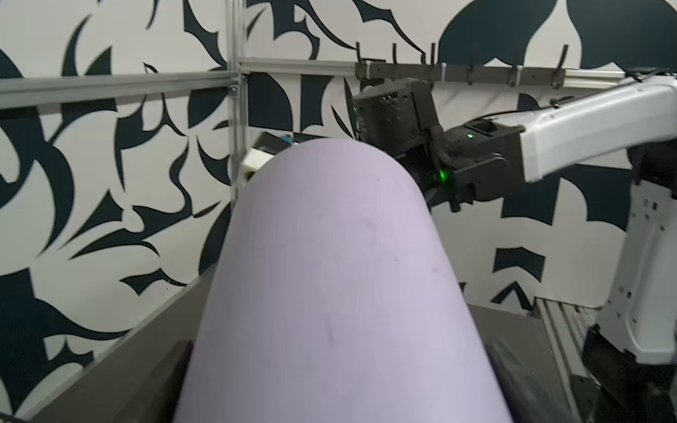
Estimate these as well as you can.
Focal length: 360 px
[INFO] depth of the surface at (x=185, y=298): 31.3 in
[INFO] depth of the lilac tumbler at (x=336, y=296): 3.0 in
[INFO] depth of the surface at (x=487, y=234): 33.2 in
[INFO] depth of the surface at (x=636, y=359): 18.2 in
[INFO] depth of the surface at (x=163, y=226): 30.9 in
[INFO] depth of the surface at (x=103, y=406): 3.1 in
